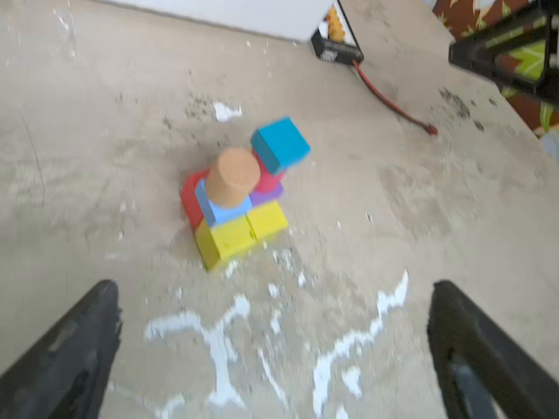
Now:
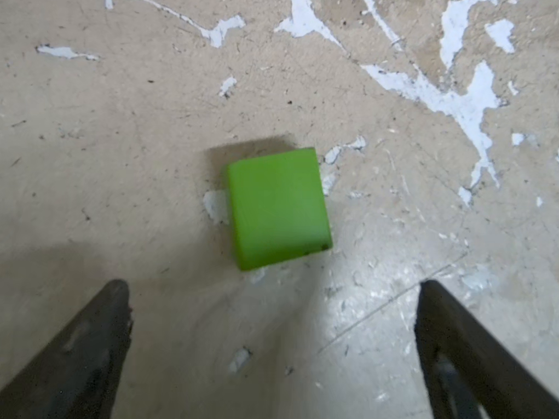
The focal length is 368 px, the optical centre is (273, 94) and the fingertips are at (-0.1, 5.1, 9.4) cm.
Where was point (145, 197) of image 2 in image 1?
out of view
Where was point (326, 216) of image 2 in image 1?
out of view
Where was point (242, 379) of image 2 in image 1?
out of view
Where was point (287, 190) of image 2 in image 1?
out of view
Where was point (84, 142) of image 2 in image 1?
out of view
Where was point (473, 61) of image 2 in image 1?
[335, 407]
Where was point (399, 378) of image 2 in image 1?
out of view
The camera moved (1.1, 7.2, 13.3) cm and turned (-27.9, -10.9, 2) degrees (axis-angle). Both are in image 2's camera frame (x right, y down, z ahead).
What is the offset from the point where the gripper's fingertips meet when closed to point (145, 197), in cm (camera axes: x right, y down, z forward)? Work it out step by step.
Match in image 1: out of view, so can't triangulate
Depth by eye ~ 11.8 cm
Right of the camera ~ -4.1 cm
Down from the camera ~ 3.1 cm
From the fingertips = (right, down, depth) - fingertips = (-4.1, 3.1, 11.8) - (-0.1, 5.1, 9.4) = (-4.0, -2.0, 2.4) cm
Between the fingers? no
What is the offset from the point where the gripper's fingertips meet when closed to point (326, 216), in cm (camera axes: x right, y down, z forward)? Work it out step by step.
Match in image 1: out of view, so can't triangulate
Depth by eye ~ 11.4 cm
Right of the camera ~ 1.6 cm
Down from the camera ~ 3.5 cm
From the fingertips = (right, down, depth) - fingertips = (1.6, 3.5, 11.4) - (-0.1, 5.1, 9.4) = (1.7, -1.6, 2.0) cm
Between the fingers? no
